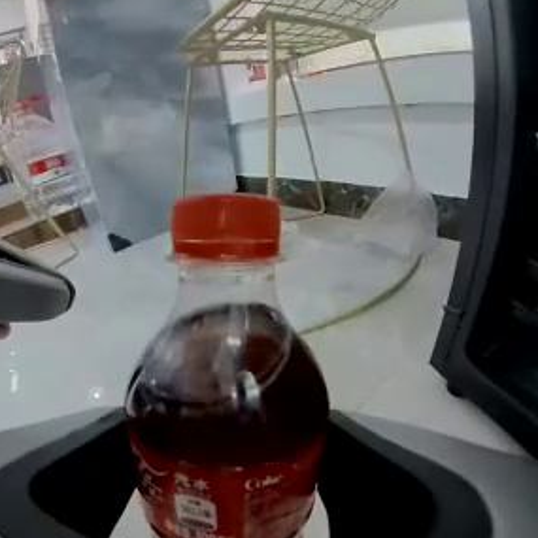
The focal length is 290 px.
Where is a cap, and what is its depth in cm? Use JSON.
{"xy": [212, 225], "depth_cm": 8.3}
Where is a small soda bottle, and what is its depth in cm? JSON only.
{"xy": [225, 397], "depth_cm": 7.5}
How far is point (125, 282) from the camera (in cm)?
65.9
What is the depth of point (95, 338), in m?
0.479
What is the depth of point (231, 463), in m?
0.071
